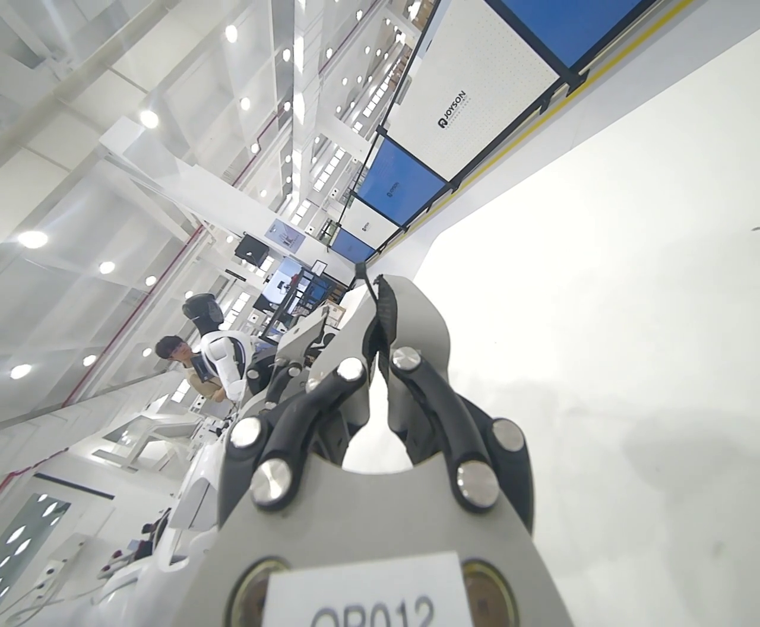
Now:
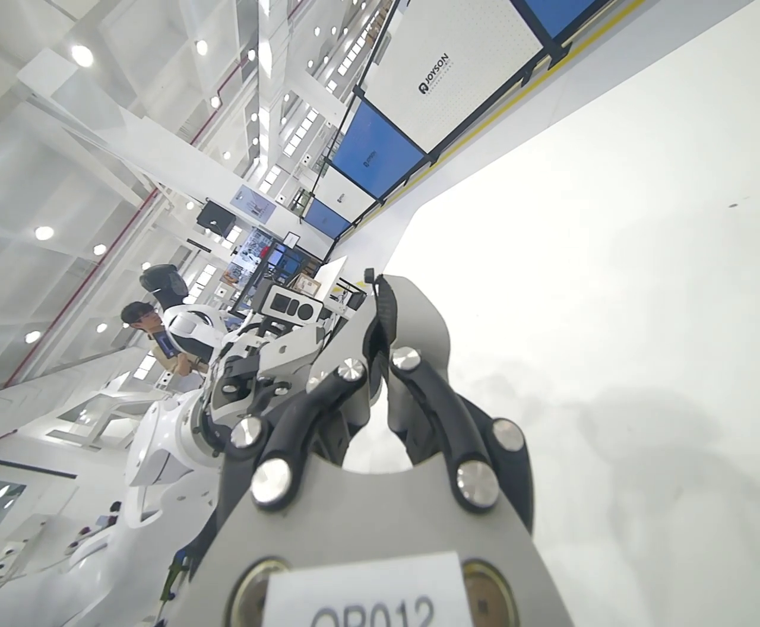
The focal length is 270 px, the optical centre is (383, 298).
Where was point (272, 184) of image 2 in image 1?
[302, 216]
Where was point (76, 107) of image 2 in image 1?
[140, 160]
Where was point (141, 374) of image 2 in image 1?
[178, 397]
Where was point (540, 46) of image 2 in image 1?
[557, 76]
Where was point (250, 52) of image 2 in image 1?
[286, 104]
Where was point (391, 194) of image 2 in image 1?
[414, 221]
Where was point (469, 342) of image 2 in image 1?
[487, 366]
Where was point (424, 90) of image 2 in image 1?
[443, 125]
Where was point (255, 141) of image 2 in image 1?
[288, 179]
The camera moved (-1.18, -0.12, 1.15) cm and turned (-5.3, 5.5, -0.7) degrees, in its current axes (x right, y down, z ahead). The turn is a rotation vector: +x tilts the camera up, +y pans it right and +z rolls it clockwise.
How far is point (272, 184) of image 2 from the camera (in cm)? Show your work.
In image 1: (302, 216)
Lens distortion: small
Corrected for the turn = (302, 216) rotated by (5.3, -5.5, 0.7) degrees = (271, 183)
Disparity in x = 271 − 272 = -1 px, too small to triangulate
Depth ≈ 571.7 cm
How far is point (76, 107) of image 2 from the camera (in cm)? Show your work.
In image 1: (140, 160)
Lens distortion: too large to triangulate
Depth ≈ 282.1 cm
